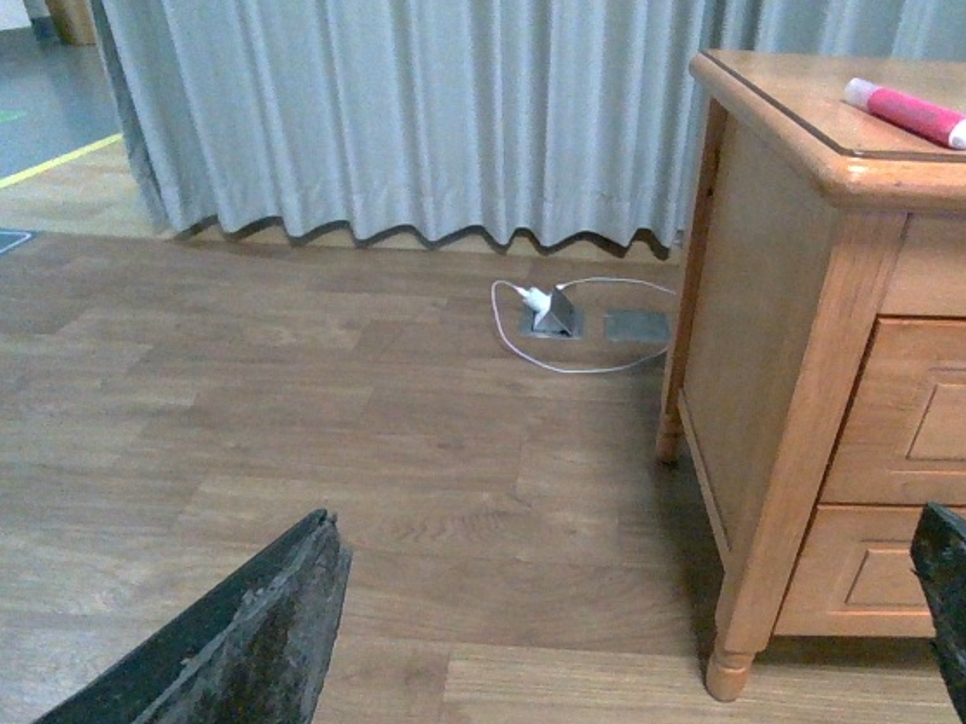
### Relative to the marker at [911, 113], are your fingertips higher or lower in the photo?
lower

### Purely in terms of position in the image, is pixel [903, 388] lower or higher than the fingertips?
higher

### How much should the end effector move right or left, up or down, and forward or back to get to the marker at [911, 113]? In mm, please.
right by 200 mm; up by 12 mm; forward by 352 mm

